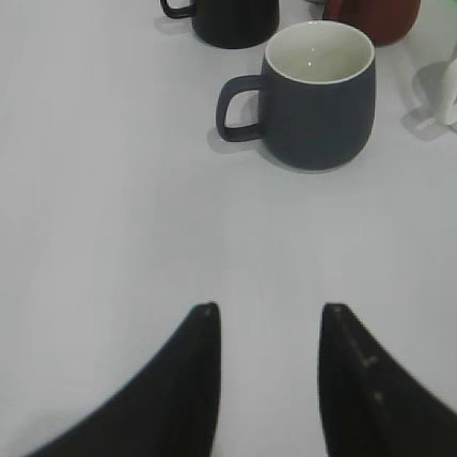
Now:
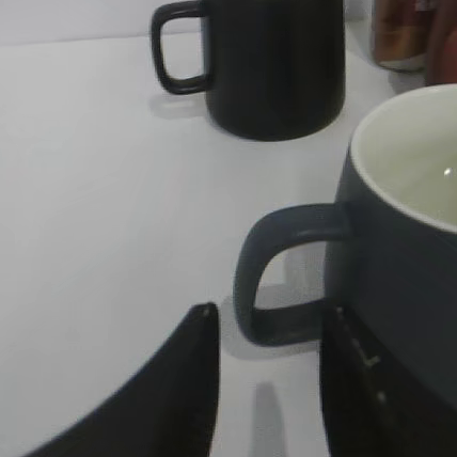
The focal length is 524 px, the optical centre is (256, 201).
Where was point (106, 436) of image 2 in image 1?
on the gripper
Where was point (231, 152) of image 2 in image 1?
[209, 56]
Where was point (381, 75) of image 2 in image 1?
[305, 5]
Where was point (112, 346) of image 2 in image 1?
[156, 150]
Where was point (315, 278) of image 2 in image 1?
[255, 120]
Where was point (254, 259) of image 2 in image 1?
[224, 101]
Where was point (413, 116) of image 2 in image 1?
[298, 35]
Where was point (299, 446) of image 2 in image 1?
[245, 181]
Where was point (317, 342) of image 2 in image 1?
[255, 146]
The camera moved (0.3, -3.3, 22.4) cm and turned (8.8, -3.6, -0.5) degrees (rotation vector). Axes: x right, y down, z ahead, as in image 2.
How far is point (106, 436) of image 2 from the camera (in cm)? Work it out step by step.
Same point in image 1: it moves with the camera, so can't triangulate
Depth by eye ≈ 6.9 cm
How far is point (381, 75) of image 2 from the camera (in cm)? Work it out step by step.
Same point in image 1: (305, 5)
Lens distortion: small
Without the rotation = (305, 5) rotated by (-8.8, 3.6, 0.5) degrees = (337, 92)
Parallax in x = 337 - 381 = -44 px
Pixels from centre = 337 - 256 = 81 px
Depth = (focal length * move right - pixels from centre * move ahead) / parallax = (524 * 0.3 - 81 * 22.4) / (-44) = (157.2 - 1814.4) / (-44) = -1657.2 / (-44) = 37.7 cm
